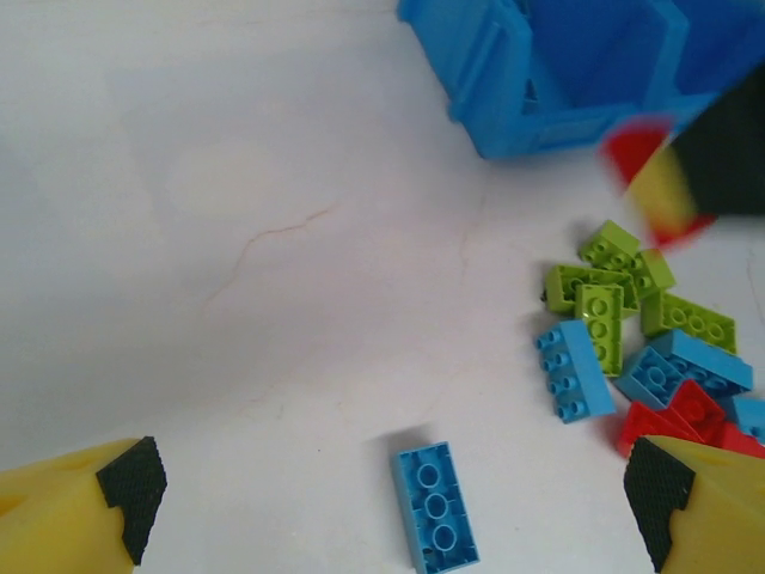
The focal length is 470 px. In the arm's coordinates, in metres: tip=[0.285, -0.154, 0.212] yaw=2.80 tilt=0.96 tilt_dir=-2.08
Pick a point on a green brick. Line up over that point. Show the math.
Green brick: pixel (599, 304)
Spot straight below the gripper: (314, 512)
Offset right in the image ~ 0.192 m
Offset up in the image ~ 0.133 m
Image right, in the arm's axes = (cos(yaw), sin(yaw)) = (cos(2.80), sin(2.80)) = (-0.942, 0.335)
Image up, in the arm's axes = (-sin(yaw), cos(yaw)) = (-0.335, -0.942)
Move = offset right * image right + offset up * image up = 0.192 * (-0.942, 0.335) + 0.133 * (-0.335, -0.942) = (-0.225, -0.061) m
New position = tip + move = (0.285, -0.154) + (-0.225, -0.061) = (0.060, -0.215) m
Distance to move = sqrt((-0.225)**2 + (-0.061)**2) = 0.233 m
Lined up before the move (within 0.02 m)? 0.233 >= 0.02, so no
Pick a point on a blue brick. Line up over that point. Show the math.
Blue brick: pixel (439, 535)
Spot straight below the gripper: (314, 512)
Offset right in the image ~ 0.068 m
Offset up in the image ~ -0.012 m
Image right, in the arm's axes = (cos(yaw), sin(yaw)) = (cos(2.80), sin(2.80)) = (-0.942, 0.335)
Image up, in the arm's axes = (-sin(yaw), cos(yaw)) = (-0.335, -0.942)
Move = offset right * image right + offset up * image up = 0.068 * (-0.942, 0.335) + (-0.012) * (-0.335, -0.942) = (-0.060, 0.034) m
New position = tip + move = (0.285, -0.154) + (-0.060, 0.034) = (0.225, -0.120) m
Distance to move = sqrt((-0.060)**2 + 0.034**2) = 0.069 m
Lined up before the move (within 0.02 m)? 0.069 >= 0.02, so no
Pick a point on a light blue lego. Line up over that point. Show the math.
Light blue lego: pixel (723, 376)
Spot straight below the gripper: (314, 512)
Offset right in the image ~ 0.276 m
Offset up in the image ~ 0.083 m
Image right, in the arm's axes = (cos(yaw), sin(yaw)) = (cos(2.80), sin(2.80)) = (-0.942, 0.335)
Image up, in the arm's axes = (-sin(yaw), cos(yaw)) = (-0.335, -0.942)
Move = offset right * image right + offset up * image up = 0.276 * (-0.942, 0.335) + 0.083 * (-0.335, -0.942) = (-0.288, 0.014) m
New position = tip + move = (0.285, -0.154) + (-0.288, 0.014) = (-0.003, -0.140) m
Distance to move = sqrt((-0.288)**2 + 0.014**2) = 0.288 m
Lined up before the move (within 0.02 m)? 0.288 >= 0.02, so no
